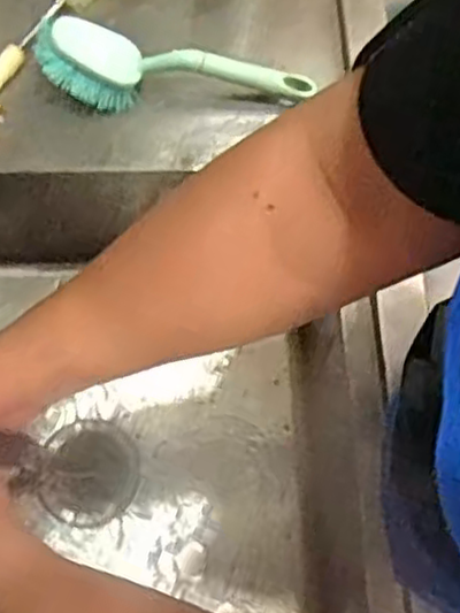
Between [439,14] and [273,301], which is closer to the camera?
[439,14]

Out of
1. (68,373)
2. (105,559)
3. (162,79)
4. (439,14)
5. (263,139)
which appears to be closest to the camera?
(439,14)

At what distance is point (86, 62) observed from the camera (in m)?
0.711

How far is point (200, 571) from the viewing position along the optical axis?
0.873 meters

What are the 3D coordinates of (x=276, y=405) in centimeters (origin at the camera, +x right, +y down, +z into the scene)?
(5.1, 10.8, 91.2)

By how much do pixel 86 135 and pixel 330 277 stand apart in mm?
432

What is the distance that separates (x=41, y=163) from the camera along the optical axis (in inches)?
29.36

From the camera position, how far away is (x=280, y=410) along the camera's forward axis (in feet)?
2.984

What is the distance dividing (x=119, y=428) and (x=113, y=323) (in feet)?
1.553

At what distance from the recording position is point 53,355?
47.6 centimetres

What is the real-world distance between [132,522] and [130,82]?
459mm

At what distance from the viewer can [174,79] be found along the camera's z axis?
0.757 metres

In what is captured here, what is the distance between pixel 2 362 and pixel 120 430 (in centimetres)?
42.7

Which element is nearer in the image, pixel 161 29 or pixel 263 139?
pixel 263 139

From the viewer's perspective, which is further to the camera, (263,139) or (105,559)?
(105,559)

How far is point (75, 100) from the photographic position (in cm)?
73.7

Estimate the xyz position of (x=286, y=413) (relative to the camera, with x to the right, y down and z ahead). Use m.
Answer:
(0.062, 0.116, 0.908)

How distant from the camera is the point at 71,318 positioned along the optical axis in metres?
0.461

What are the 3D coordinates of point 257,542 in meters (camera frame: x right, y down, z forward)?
(0.028, 0.243, 0.876)

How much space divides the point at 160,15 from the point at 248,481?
49.9 cm

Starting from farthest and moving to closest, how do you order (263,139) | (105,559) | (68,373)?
(105,559) > (68,373) > (263,139)

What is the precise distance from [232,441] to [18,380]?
0.449 metres

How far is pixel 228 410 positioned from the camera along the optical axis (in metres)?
0.914
